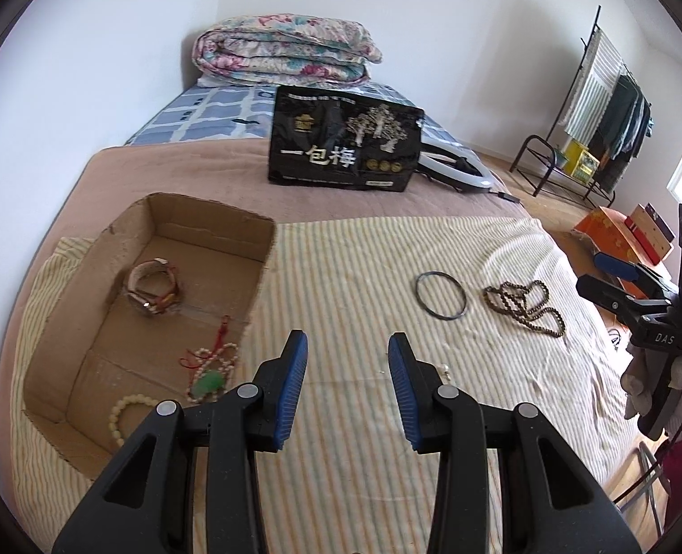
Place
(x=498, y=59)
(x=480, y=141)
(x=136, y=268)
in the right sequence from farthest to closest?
1. (x=480, y=141)
2. (x=498, y=59)
3. (x=136, y=268)

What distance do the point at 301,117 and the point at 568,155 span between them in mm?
2229

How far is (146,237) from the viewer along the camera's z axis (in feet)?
0.840

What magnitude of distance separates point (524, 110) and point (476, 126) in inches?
19.38

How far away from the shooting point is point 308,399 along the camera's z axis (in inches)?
8.33

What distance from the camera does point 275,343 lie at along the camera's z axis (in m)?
0.238

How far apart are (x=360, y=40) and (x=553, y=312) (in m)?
1.059

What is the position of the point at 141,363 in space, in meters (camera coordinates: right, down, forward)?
(-0.174, 0.077, 0.185)

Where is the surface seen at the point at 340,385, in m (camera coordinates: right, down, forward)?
(0.000, 0.094, 0.225)

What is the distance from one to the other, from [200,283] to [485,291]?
13.35 inches

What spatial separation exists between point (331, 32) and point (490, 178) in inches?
31.32

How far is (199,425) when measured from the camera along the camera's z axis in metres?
0.064

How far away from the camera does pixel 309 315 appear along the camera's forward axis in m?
0.264

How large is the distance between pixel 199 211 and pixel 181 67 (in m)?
0.942

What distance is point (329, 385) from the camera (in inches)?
8.78

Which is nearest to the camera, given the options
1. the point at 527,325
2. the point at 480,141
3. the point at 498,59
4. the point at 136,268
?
the point at 136,268

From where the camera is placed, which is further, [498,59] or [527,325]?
[498,59]

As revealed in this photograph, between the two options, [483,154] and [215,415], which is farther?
[483,154]

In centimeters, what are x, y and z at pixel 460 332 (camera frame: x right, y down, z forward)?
(13.4, 6.3, 28.4)

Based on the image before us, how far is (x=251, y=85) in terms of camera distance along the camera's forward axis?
0.826 m

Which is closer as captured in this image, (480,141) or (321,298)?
(321,298)

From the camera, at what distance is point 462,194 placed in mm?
506

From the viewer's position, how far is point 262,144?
1.533 feet
